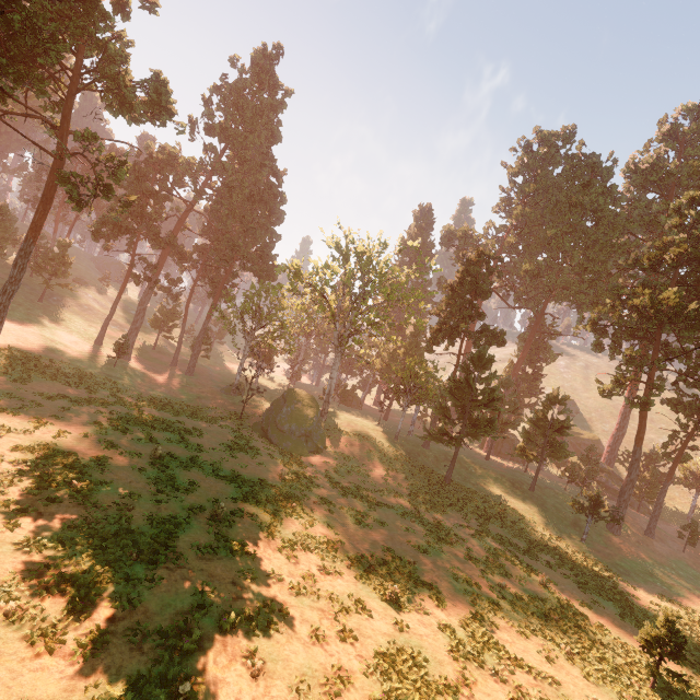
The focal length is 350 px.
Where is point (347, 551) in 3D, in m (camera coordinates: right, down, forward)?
(-0.15, 10.90, 18.91)

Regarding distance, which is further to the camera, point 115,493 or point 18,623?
point 115,493

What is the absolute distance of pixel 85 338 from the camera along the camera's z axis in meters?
41.6

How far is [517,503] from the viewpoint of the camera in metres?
34.7

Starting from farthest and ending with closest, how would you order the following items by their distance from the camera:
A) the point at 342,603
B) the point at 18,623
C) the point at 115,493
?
the point at 115,493 → the point at 342,603 → the point at 18,623

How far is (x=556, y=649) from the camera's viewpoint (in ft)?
53.5

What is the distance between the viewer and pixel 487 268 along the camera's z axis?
3922 centimetres

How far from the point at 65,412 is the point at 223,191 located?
32170 mm

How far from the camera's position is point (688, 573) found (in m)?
32.1

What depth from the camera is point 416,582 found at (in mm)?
18031

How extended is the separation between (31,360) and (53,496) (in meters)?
20.6

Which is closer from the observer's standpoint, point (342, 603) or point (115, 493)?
point (342, 603)

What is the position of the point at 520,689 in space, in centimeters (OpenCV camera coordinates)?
(635, 1267, 1306)

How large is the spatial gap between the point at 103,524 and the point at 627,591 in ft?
110

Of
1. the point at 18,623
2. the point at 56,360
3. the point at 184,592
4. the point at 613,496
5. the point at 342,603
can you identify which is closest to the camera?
the point at 18,623

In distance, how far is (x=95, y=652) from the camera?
9125 mm

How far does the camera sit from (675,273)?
36.8 meters

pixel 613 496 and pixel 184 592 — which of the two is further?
pixel 613 496

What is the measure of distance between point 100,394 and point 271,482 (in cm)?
1760

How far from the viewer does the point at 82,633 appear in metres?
9.45

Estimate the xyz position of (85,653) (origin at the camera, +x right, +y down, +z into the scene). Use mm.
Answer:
(-6757, 7764, 8953)

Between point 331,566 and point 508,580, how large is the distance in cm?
1198

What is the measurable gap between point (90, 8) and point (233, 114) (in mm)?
23253
